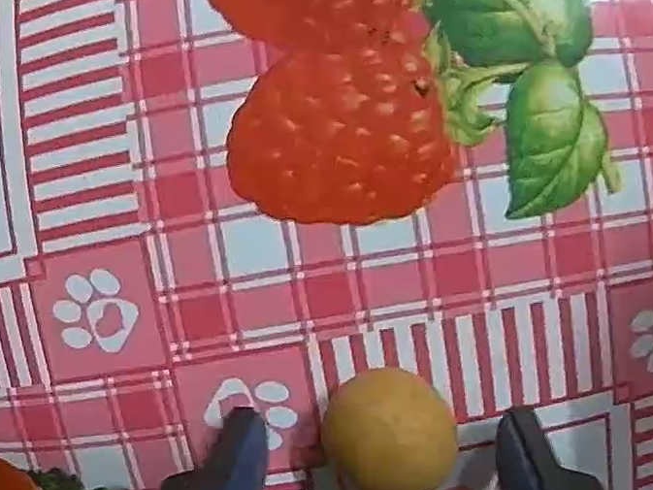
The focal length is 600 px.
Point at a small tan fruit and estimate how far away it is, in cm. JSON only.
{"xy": [391, 436], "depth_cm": 10.4}
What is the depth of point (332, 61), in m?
0.12
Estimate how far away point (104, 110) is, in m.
0.11
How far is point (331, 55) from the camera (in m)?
0.12
